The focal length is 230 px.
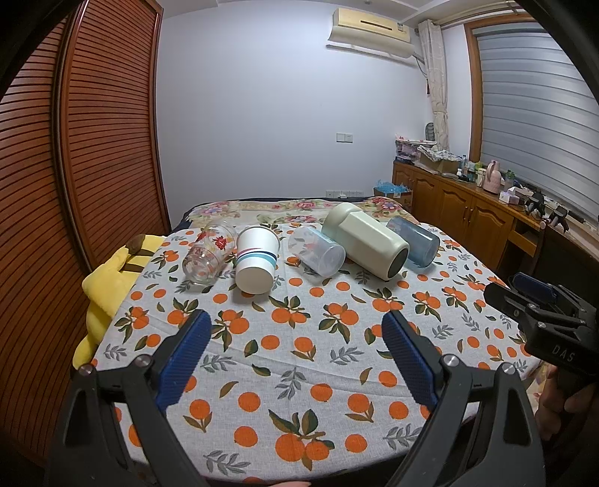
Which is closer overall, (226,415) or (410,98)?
(226,415)

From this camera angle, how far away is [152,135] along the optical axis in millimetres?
954

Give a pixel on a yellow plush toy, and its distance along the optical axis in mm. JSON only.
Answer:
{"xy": [112, 277], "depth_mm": 416}

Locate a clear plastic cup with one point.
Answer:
(316, 253)

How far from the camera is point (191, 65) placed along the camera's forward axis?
1.481m

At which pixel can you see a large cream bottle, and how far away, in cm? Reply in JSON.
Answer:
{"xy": [365, 242], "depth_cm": 33.4}

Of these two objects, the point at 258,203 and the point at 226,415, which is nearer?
the point at 226,415

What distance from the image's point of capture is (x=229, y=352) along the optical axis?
0.223 meters

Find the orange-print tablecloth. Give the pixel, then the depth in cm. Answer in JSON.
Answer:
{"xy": [300, 356], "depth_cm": 22.5}

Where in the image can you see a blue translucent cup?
[414,242]

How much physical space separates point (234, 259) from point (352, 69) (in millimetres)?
2342

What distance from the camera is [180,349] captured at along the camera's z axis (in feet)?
0.254

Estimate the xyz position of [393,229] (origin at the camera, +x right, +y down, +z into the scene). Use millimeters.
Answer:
(179, -37, 404)

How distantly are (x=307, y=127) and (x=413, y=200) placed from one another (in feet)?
4.063

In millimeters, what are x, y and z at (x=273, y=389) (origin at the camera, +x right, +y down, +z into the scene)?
(-23, 133, 189)

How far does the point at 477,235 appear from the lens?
124.4 cm

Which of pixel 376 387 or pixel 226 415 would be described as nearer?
pixel 226 415

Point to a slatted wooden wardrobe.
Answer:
[94, 131]

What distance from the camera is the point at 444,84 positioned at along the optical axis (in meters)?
1.502

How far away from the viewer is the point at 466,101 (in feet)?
4.508

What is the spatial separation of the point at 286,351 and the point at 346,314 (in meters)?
0.095

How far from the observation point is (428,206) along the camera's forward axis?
1.769 m

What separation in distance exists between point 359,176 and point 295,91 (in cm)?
110.7
